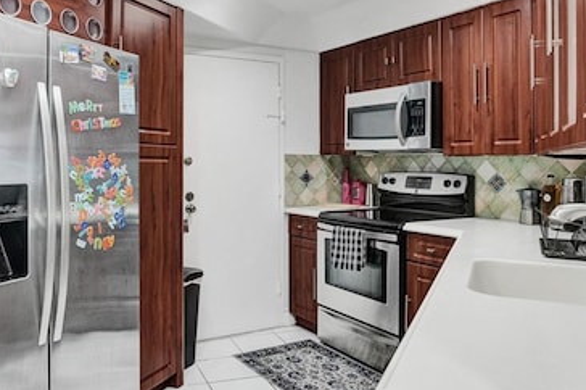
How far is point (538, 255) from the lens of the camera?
217cm

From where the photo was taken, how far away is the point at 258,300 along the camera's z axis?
13.2 feet

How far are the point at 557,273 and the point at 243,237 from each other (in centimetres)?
233

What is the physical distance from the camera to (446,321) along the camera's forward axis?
1236 millimetres

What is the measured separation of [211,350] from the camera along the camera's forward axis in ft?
11.8

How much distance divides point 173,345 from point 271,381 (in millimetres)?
650

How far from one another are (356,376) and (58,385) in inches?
76.0

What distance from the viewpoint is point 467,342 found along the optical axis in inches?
43.7

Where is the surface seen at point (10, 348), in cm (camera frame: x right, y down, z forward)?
(-96, 53, 165)

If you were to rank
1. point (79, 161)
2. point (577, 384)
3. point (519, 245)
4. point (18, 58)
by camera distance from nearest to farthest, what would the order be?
point (577, 384), point (18, 58), point (79, 161), point (519, 245)

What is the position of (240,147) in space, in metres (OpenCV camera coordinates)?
(-0.40, -0.36, 3.85)

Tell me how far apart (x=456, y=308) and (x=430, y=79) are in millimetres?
2443

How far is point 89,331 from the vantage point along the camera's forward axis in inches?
79.8

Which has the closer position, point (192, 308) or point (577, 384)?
point (577, 384)

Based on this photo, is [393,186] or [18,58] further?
[393,186]

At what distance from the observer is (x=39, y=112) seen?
5.60ft

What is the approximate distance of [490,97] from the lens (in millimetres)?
3234

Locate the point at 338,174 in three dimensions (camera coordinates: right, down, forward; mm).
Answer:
(380, -181, 4593)

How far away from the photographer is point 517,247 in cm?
241

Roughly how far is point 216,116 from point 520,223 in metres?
2.08

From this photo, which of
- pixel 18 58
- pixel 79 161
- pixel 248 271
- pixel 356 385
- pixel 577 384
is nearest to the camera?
pixel 577 384

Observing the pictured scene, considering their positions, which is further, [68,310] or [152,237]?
[152,237]

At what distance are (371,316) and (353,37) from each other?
1.99 m
